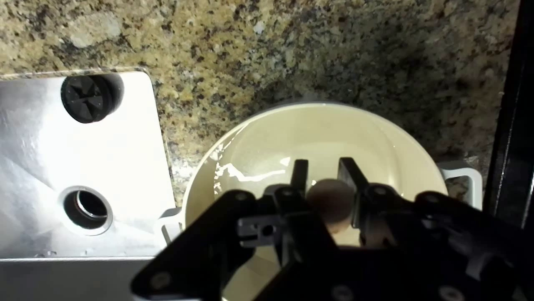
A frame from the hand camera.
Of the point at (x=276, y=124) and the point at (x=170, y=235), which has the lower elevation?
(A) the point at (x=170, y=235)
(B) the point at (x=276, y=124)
B
